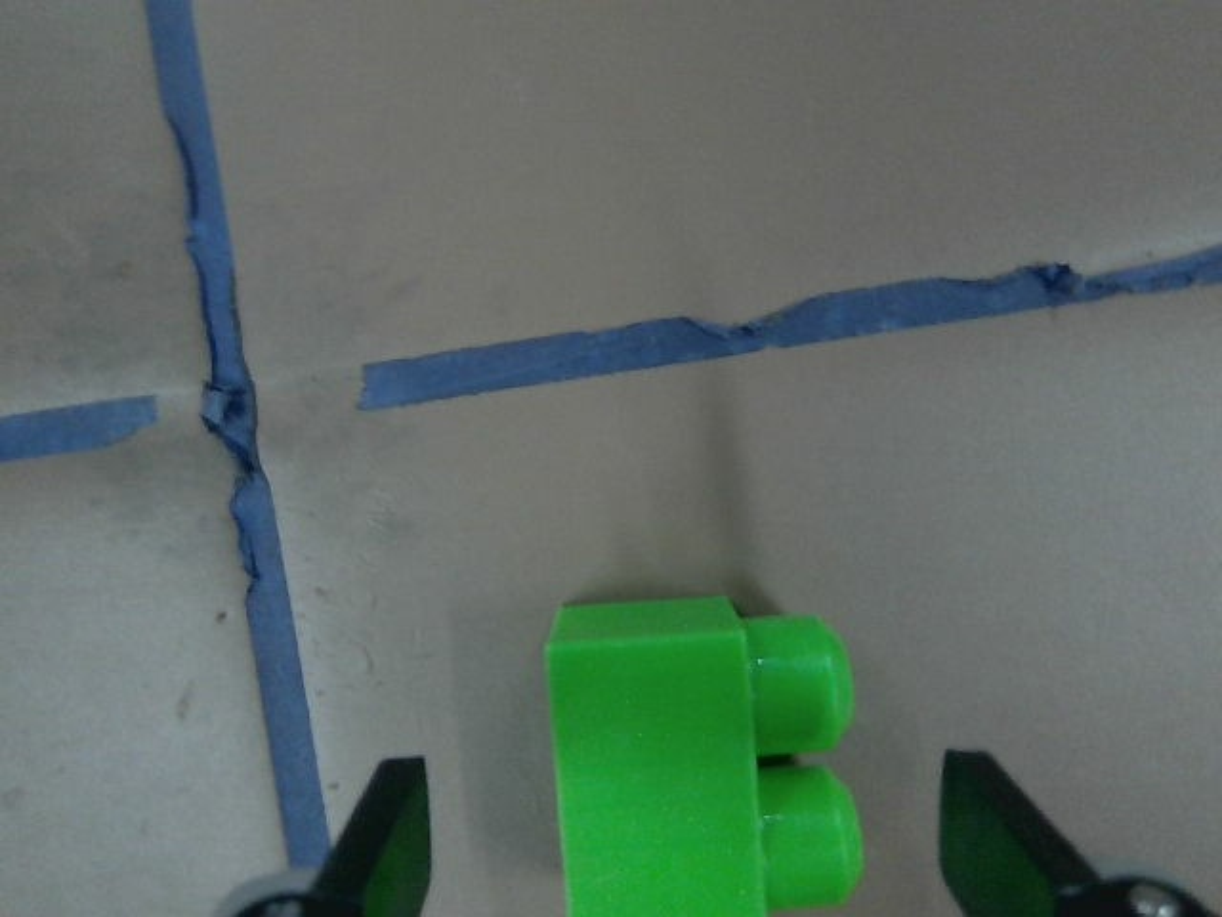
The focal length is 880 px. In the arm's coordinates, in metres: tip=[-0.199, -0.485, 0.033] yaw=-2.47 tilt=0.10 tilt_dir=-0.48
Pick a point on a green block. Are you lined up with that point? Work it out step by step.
Green block: pixel (673, 692)
Going straight down, the gripper lands at: (681, 772)
Gap right in the picture ≈ -0.001 m
Gap up in the picture ≈ 0.015 m
Picture right, in the arm's axes = (cos(yaw), sin(yaw)) = (cos(-2.47), sin(-2.47)) = (-0.783, -0.622)
Picture up, in the arm's axes = (-sin(yaw), cos(yaw)) = (0.622, -0.783)
Move = gap right * picture right + gap up * picture up = -0.001 * (-0.783, -0.622) + 0.015 * (0.622, -0.783) = (0.010, -0.011) m
Goal = tip + move = (-0.199, -0.485) + (0.010, -0.011) = (-0.189, -0.496) m
Distance to move = sqrt(0.010^2 + (-0.011)^2) = 0.015 m
Lined up (within 0.02 m)? 0.015 < 0.02, so yes
